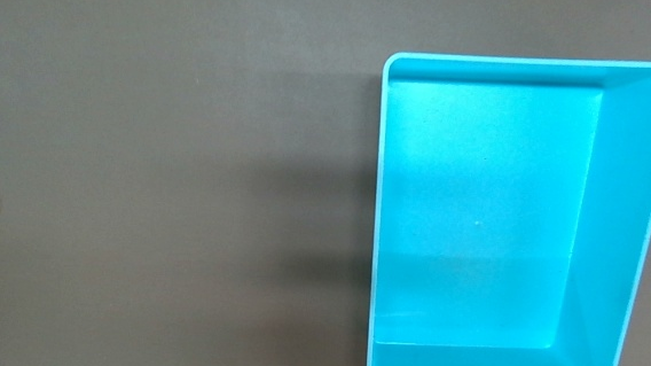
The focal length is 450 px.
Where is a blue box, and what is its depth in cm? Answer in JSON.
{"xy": [524, 168], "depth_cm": 46.8}
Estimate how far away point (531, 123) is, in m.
0.454
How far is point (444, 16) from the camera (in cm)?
42.6
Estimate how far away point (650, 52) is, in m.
0.434
